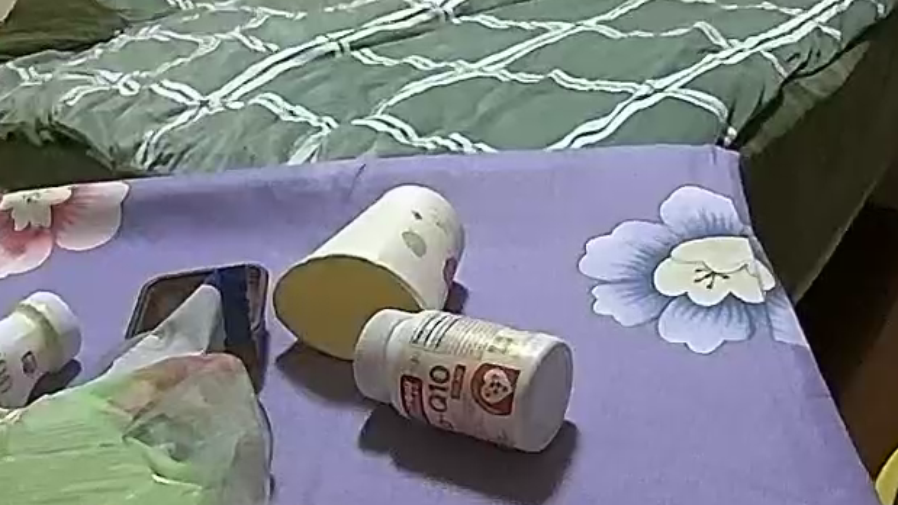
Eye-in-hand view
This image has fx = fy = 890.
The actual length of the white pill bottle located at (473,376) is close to 9.3 centimetres.
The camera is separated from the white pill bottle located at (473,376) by 35.0 centimetres.
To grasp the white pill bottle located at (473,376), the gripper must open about 4.6 centimetres.
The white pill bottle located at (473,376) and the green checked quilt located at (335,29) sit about 144.1 centimetres from each other.
